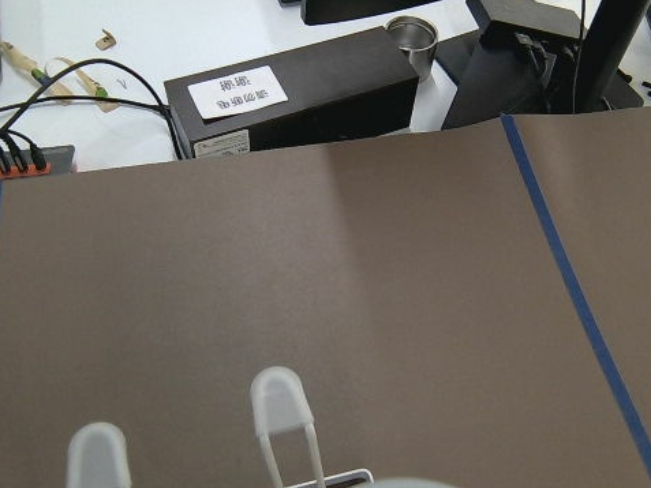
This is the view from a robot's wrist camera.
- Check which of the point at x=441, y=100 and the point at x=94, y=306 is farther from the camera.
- the point at x=441, y=100
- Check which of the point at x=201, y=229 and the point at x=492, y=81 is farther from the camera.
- the point at x=492, y=81
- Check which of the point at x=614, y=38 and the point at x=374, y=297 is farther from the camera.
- the point at x=614, y=38
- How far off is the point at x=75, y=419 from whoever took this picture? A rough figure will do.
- 379 mm
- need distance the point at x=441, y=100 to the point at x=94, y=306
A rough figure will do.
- 425 mm
